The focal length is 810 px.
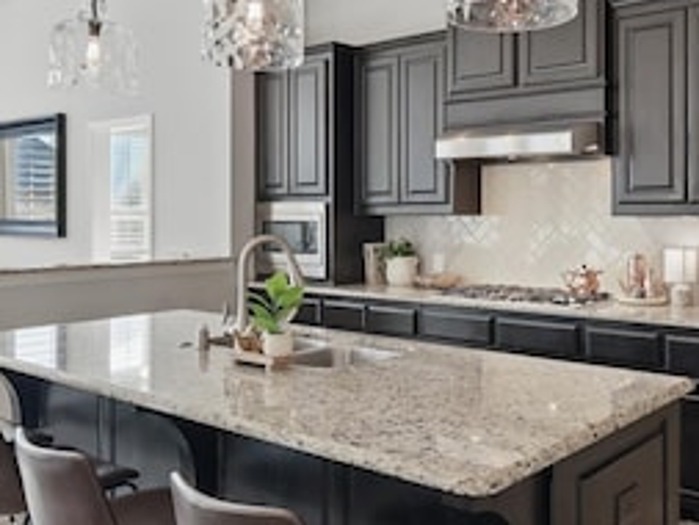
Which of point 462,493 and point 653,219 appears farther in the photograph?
point 653,219

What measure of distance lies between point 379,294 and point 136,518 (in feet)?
8.49

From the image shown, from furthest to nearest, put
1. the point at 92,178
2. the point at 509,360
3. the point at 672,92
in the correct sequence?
the point at 92,178 → the point at 672,92 → the point at 509,360

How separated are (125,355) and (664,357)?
2.23 meters

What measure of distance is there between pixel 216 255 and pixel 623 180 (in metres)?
2.77

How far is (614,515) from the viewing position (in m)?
1.87

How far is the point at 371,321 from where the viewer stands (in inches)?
183

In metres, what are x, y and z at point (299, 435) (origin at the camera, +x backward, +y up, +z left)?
(-1.67, -0.35, 0.09)

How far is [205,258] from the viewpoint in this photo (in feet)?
17.6

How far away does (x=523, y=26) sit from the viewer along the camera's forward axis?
244cm

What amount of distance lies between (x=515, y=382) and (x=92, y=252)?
5.26m

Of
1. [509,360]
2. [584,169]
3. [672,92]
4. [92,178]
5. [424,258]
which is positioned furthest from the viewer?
[92,178]

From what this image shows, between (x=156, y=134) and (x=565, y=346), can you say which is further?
(x=156, y=134)

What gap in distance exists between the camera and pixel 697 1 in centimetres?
347

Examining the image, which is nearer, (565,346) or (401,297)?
(565,346)

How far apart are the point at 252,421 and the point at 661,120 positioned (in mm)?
2699

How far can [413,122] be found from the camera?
4738 millimetres

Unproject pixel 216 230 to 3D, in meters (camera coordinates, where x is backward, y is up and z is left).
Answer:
(-5.52, 0.23, 0.87)

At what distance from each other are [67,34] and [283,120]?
1.99 meters

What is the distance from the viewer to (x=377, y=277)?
5.21m

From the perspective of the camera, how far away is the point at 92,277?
4.65 metres

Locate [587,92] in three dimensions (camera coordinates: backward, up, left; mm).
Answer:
(-3878, 851, -1194)

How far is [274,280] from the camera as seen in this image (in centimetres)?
234
